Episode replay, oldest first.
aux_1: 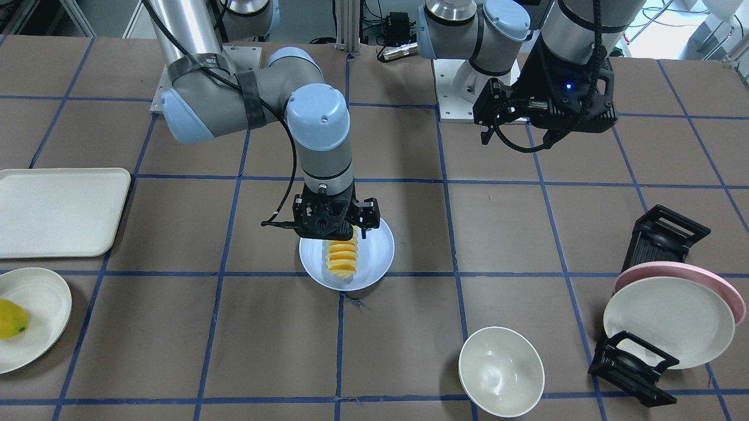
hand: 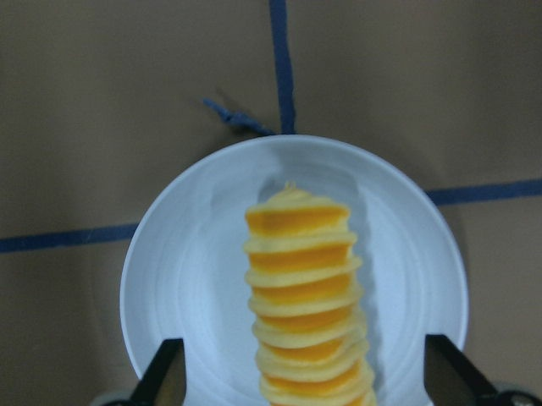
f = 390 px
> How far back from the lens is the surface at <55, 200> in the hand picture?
10.1 in
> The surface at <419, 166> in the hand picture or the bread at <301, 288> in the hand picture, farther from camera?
the surface at <419, 166> in the hand picture
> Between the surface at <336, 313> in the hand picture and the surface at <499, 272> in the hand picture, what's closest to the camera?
the surface at <336, 313> in the hand picture
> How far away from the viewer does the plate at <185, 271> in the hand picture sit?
9.9 in
